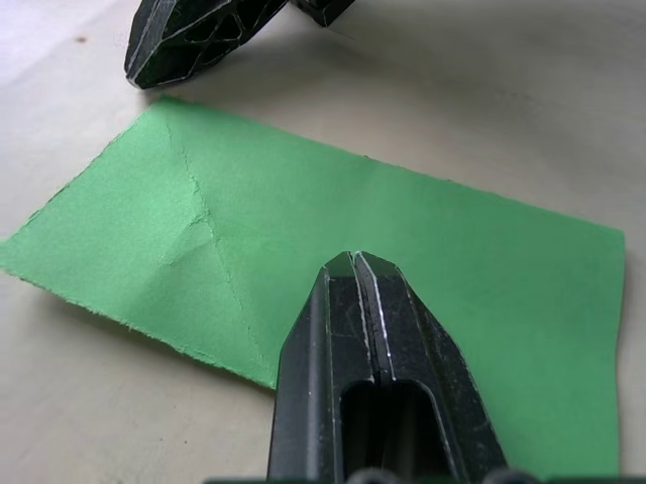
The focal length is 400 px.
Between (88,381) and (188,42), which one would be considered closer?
(88,381)

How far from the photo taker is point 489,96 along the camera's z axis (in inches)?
5.42

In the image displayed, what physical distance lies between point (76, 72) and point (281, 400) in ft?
0.471

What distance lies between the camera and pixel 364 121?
130 millimetres

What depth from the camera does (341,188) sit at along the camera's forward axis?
0.377 ft

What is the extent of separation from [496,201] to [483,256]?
0.022m

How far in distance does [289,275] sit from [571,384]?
0.223 ft

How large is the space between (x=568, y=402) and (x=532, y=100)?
4.00 inches

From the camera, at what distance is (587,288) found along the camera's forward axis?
0.324ft

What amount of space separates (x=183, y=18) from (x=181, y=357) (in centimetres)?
10.0

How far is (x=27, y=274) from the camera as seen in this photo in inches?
3.73

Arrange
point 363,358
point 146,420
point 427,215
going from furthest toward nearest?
1. point 427,215
2. point 146,420
3. point 363,358

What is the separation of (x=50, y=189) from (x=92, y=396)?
0.205 ft

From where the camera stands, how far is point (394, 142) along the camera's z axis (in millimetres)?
125

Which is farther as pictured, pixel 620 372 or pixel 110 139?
pixel 110 139

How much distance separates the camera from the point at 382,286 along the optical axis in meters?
0.073

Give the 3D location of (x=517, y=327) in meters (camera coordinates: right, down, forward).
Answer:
(0.045, 0.020, 0.092)

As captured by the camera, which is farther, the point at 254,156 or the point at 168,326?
the point at 254,156

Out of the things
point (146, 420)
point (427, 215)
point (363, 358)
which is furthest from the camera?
point (427, 215)

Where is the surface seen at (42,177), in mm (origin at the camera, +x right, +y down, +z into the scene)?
(-82, -19, 115)

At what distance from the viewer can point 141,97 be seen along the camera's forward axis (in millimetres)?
134

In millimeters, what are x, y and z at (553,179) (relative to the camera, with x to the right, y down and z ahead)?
(69, -18, 118)

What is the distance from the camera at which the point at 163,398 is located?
8.5 centimetres
